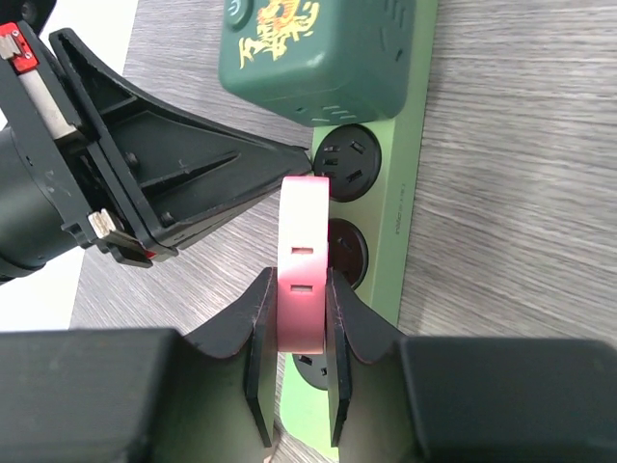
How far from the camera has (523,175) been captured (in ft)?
0.508

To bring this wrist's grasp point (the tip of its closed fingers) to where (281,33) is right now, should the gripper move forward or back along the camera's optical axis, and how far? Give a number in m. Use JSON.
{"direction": "back", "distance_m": 0.027}

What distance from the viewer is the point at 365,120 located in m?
0.163

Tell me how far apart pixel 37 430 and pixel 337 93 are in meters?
0.125

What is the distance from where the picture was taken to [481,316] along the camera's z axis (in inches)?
6.38

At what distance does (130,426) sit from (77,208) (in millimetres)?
127

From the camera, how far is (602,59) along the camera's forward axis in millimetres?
141

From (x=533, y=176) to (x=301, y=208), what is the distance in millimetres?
99

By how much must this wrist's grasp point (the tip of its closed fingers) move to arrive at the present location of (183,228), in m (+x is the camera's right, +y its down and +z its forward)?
(-0.049, -0.019, 0.007)

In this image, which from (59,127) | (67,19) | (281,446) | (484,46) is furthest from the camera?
(67,19)

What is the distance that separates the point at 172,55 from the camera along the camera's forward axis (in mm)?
337

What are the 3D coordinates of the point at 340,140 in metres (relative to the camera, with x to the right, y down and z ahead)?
(0.014, -0.042, 0.176)

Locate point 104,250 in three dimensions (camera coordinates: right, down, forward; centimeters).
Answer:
(-8.3, 0.8, 15.2)

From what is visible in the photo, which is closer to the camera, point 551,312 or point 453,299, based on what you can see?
point 551,312

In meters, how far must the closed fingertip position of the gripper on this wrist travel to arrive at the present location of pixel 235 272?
0.127

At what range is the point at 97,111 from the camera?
152mm

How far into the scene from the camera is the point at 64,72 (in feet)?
0.502

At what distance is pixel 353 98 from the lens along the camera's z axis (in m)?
0.137

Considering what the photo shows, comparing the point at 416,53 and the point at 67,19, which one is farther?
the point at 67,19

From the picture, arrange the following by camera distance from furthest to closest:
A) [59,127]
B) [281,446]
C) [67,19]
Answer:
[67,19] > [281,446] > [59,127]

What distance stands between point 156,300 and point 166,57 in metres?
0.220

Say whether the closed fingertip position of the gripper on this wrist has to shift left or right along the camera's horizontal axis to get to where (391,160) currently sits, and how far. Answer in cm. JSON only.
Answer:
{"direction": "right", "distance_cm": 3.8}

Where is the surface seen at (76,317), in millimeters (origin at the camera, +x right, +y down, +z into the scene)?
(-273, 102, 438)

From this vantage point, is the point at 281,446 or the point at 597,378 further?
the point at 281,446

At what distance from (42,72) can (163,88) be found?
21.8 centimetres

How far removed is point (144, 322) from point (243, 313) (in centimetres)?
28.7

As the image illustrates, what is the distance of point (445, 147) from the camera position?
0.176 meters
